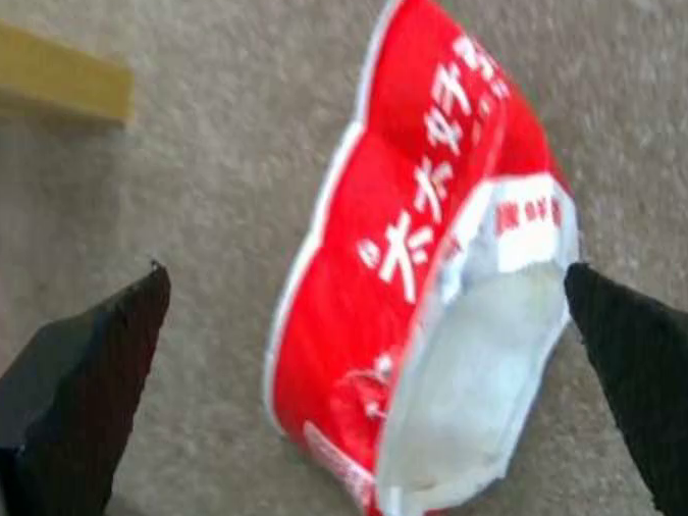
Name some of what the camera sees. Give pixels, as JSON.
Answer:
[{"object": "red wrapper", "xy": [413, 267]}]

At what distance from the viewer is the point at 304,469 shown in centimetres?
25.4

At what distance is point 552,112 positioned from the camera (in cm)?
20.0

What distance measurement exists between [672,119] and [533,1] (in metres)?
0.062

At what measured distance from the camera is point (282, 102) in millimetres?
261

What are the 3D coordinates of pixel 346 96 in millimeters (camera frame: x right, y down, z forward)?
(1, -59, 244)

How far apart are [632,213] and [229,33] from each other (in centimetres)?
21.1

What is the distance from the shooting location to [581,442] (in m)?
0.194

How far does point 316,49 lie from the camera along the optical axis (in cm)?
25.2

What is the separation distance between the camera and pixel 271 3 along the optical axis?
26.5 centimetres

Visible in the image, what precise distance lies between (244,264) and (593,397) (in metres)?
0.177

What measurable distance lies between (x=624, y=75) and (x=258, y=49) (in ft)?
0.573

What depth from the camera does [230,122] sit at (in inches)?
10.93

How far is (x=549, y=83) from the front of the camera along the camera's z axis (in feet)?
0.659

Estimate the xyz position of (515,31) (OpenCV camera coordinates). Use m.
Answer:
(0.070, -0.070, 0.207)

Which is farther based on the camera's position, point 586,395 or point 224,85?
point 224,85

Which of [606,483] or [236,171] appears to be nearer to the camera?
[606,483]
